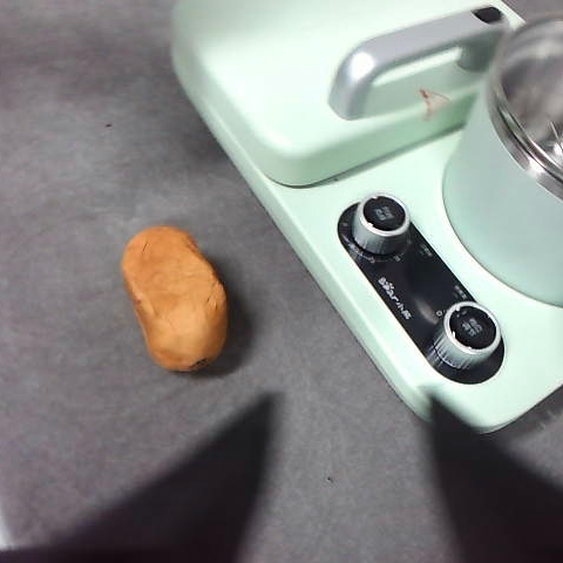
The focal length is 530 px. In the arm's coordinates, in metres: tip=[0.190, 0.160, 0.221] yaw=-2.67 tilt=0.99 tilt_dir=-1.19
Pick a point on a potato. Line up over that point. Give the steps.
Potato: pixel (176, 297)
Spot straight below the gripper: (292, 548)
Gap right in the picture: about -0.078 m
Gap up in the picture: about 0.118 m
Picture right, in the arm's axes = (cos(yaw), sin(yaw)) = (cos(-2.67), sin(-2.67)) = (-0.891, -0.454)
Picture up, in the arm's axes = (-sin(yaw), cos(yaw)) = (0.454, -0.891)
Move = gap right * picture right + gap up * picture up = -0.078 * (-0.891, -0.454) + 0.118 * (0.454, -0.891) = (0.123, -0.070) m
Goal = tip + move = (0.190, 0.160) + (0.123, -0.070) = (0.313, 0.090) m
Length of the move = sqrt(0.123^2 + (-0.070)^2) = 0.142 m
Already lined up (within 0.02 m)? 0.142 >= 0.02, so no
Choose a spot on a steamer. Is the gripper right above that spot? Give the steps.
Steamer: pixel (540, 222)
Spot straight below the gripper: (292, 548)
Gap right in the picture: about 0.114 m
Gap up in the picture: about 0.143 m
Picture right, in the arm's axes = (cos(yaw), sin(yaw)) = (cos(-2.67), sin(-2.67)) = (-0.891, -0.454)
Picture up, in the arm's axes = (-sin(yaw), cos(yaw)) = (0.454, -0.891)
Move = gap right * picture right + gap up * picture up = 0.114 * (-0.891, -0.454) + 0.143 * (0.454, -0.891) = (-0.037, -0.179) m
Goal = tip + move = (0.190, 0.160) + (-0.037, -0.179) = (0.153, -0.019) m
Length of the move = sqrt((-0.037)^2 + (-0.179)^2) = 0.183 m
Lined up (within 0.02 m)? 0.183 >= 0.02, so no
